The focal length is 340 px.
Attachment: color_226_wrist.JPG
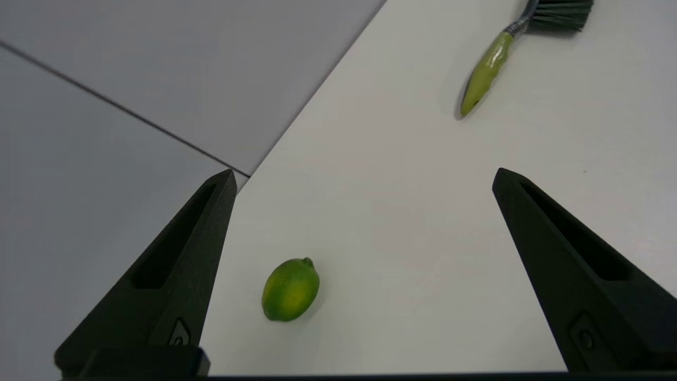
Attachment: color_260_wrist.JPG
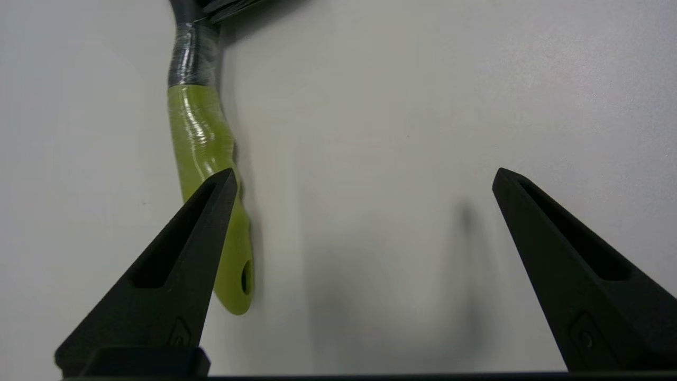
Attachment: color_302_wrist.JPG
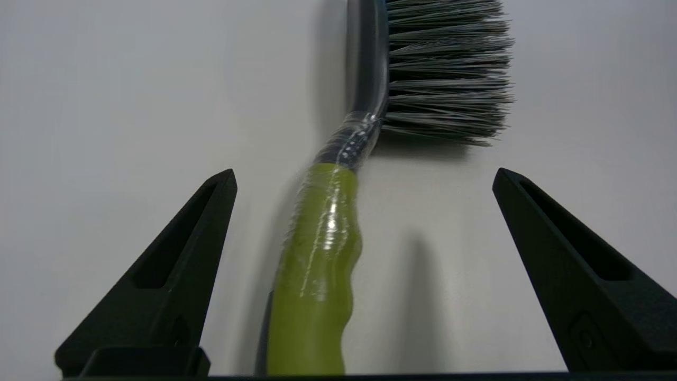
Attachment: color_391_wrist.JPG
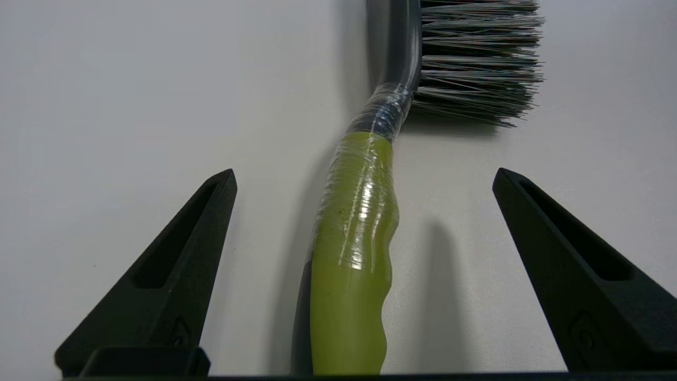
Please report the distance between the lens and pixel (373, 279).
approximately 3.9 inches
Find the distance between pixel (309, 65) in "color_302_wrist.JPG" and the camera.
approximately 8.1 inches
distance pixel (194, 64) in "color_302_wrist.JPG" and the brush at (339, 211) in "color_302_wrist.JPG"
approximately 5.5 inches
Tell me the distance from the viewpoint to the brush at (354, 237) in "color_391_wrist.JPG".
approximately 4.0 inches
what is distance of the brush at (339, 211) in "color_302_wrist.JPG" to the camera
approximately 4.9 inches
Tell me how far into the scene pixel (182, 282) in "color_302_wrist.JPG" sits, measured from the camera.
approximately 3.0 inches
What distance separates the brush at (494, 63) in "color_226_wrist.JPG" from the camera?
approximately 17.1 inches
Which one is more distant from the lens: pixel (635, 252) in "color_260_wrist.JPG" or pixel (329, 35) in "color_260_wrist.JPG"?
pixel (329, 35) in "color_260_wrist.JPG"
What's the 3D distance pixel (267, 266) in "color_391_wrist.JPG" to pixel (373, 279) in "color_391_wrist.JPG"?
approximately 1.9 inches
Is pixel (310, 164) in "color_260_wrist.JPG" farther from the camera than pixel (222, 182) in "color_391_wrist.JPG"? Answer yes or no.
yes
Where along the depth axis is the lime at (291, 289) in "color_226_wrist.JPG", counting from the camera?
approximately 16.4 inches
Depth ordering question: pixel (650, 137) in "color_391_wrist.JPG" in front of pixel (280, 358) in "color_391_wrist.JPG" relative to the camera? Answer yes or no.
no
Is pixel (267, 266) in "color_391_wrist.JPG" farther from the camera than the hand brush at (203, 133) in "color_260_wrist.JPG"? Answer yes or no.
no
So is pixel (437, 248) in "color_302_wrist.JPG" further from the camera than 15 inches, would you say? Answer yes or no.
no
